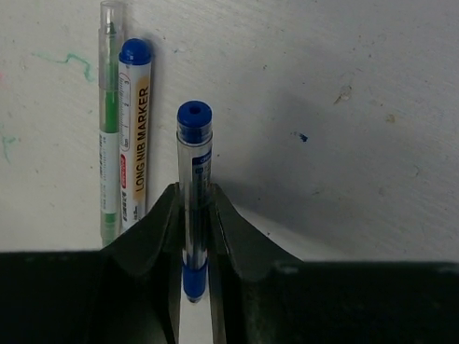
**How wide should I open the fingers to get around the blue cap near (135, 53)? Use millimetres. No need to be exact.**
11

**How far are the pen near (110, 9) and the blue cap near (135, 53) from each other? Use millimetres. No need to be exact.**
18

